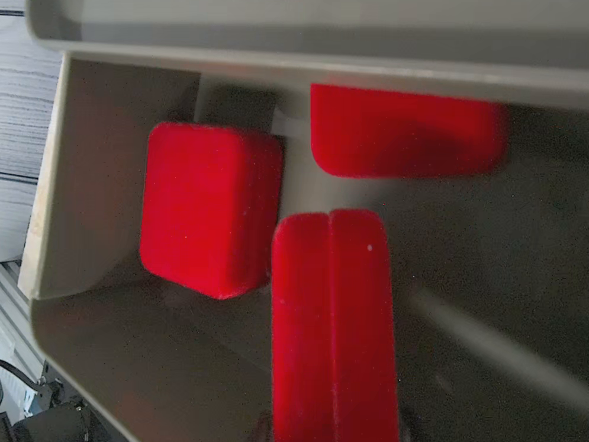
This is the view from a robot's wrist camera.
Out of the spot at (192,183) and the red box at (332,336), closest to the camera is the red box at (332,336).
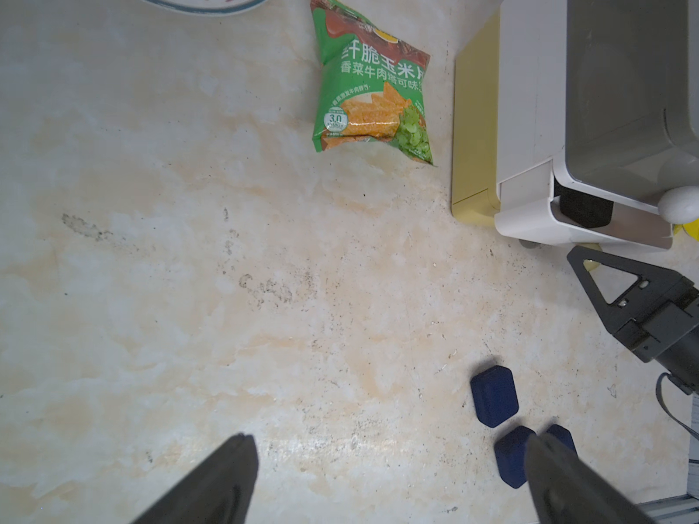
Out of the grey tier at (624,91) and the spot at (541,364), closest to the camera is the grey tier at (624,91).
